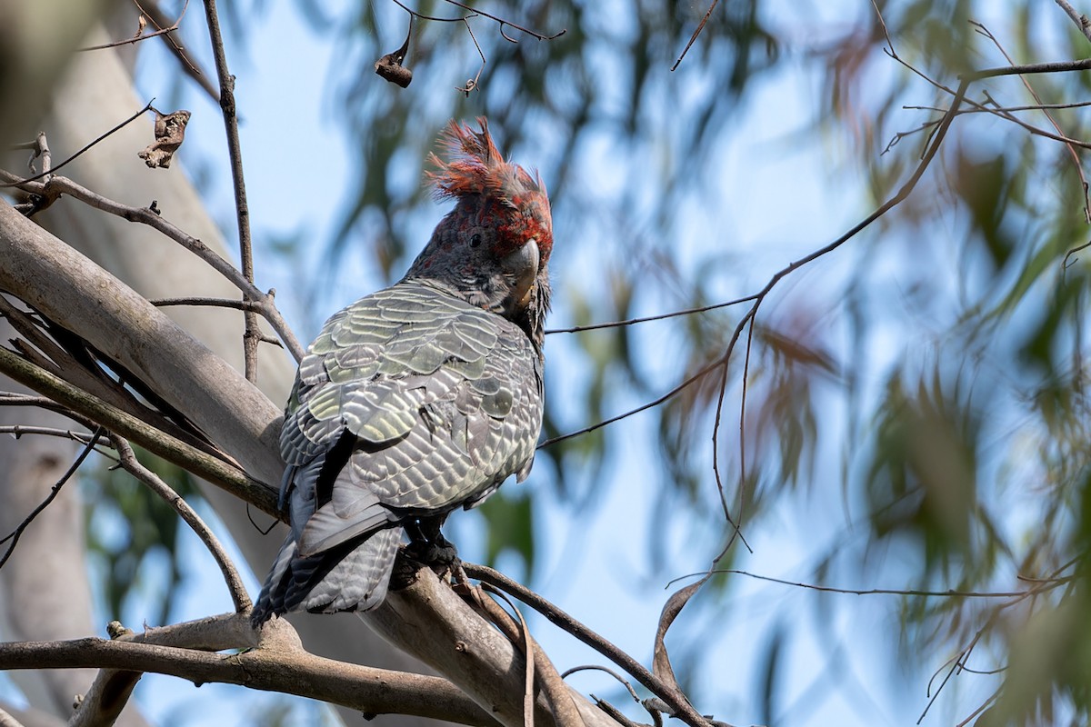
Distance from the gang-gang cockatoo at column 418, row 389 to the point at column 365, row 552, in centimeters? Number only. 14.2
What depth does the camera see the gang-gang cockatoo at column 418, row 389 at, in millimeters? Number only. 902
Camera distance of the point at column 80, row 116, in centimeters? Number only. 118.0
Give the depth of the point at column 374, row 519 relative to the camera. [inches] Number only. 31.5
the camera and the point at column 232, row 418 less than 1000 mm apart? Yes.
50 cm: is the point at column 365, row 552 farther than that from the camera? Yes.
